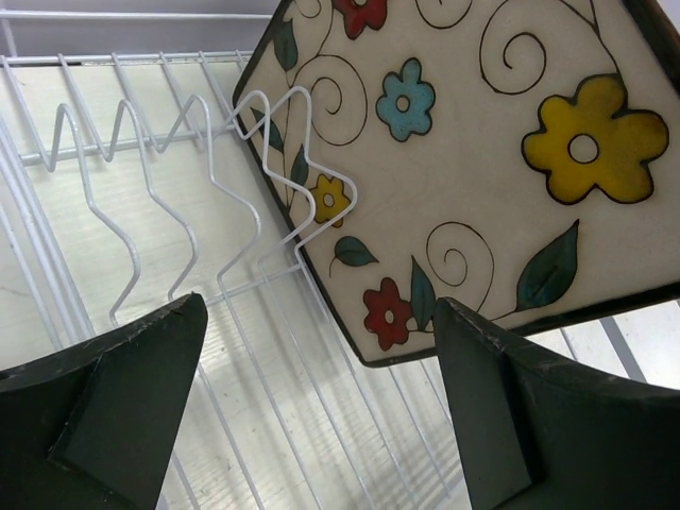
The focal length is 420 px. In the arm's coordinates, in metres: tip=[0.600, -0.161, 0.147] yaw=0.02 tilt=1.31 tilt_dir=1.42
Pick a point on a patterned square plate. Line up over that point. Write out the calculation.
Patterned square plate: at (499, 130)
Spot straight below the gripper: (210, 353)
Gap right in the image: about 0.064 m
Gap up in the image: about 0.076 m
Image right, in the arm's axes = (cos(yaw), sin(yaw)) = (cos(0.02), sin(0.02)) = (1.000, 0.020)
Image up, in the arm's axes = (-sin(yaw), cos(yaw)) = (-0.020, 1.000)
Move = gap right * image right + gap up * image up = 0.064 * (1.000, 0.020) + 0.076 * (-0.020, 1.000) = (0.062, 0.077) m
Target = tip + move = (0.600, -0.161) + (0.062, 0.077) = (0.662, -0.084) m
Length of the move = sqrt(0.062^2 + 0.077^2) = 0.099 m
Lined up before the move (within 0.02 m)? 0.099 >= 0.02, so no
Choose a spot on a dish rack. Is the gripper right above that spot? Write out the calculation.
Dish rack: at (150, 213)
Spot straight below the gripper: (210, 353)
Gap right in the image: about -0.047 m
Gap up in the image: about 0.080 m
Image right, in the arm's axes = (cos(yaw), sin(yaw)) = (cos(0.02), sin(0.02)) = (1.000, 0.020)
Image up, in the arm's axes = (-sin(yaw), cos(yaw)) = (-0.020, 1.000)
Move = gap right * image right + gap up * image up = -0.047 * (1.000, 0.020) + 0.080 * (-0.020, 1.000) = (-0.049, 0.079) m
Target = tip + move = (0.600, -0.161) + (-0.049, 0.079) = (0.551, -0.082) m
Length of the move = sqrt((-0.049)^2 + 0.079^2) = 0.093 m
Lined up (within 0.02 m)? 0.093 >= 0.02, so no
